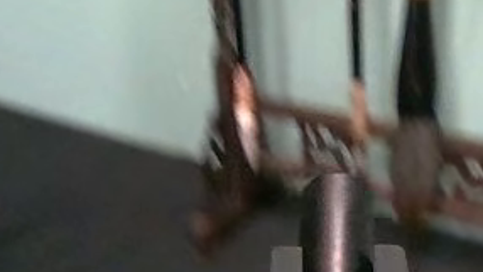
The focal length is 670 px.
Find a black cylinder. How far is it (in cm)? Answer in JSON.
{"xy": [335, 228], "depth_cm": 16.0}
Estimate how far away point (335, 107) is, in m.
0.50
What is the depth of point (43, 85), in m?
0.70
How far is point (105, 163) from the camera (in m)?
0.60
